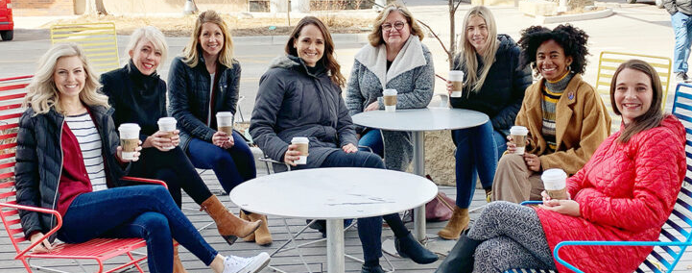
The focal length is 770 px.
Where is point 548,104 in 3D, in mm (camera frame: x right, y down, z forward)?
(1129, -179, 4289)

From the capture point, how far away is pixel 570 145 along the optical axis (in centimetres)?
416

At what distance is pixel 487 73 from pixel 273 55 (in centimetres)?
873

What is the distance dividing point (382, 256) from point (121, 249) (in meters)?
1.43

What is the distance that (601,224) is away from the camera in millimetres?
3086

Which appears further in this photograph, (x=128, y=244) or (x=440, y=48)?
(x=440, y=48)

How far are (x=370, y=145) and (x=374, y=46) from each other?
0.69 meters

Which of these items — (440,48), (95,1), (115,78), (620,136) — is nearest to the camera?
(620,136)

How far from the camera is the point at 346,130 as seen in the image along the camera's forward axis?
4824 millimetres

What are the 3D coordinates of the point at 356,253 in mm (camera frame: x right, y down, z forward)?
(64, 702, 4632)

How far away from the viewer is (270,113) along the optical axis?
15.1ft

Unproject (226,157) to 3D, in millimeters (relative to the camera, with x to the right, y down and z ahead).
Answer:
(-744, 128, 4774)

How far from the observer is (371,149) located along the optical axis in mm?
5126

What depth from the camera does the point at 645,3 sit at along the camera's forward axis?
21.9 metres

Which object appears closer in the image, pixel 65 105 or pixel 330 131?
pixel 65 105

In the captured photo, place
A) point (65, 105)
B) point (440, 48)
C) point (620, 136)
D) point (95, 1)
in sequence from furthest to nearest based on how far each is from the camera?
point (95, 1) → point (440, 48) → point (65, 105) → point (620, 136)

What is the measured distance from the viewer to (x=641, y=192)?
295 cm

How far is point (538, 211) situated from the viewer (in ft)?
10.3

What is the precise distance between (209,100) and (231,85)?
7.4 inches

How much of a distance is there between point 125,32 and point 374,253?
13988mm

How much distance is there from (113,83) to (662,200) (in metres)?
3.09

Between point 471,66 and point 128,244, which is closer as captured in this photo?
point 128,244

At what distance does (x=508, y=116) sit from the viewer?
4996 mm
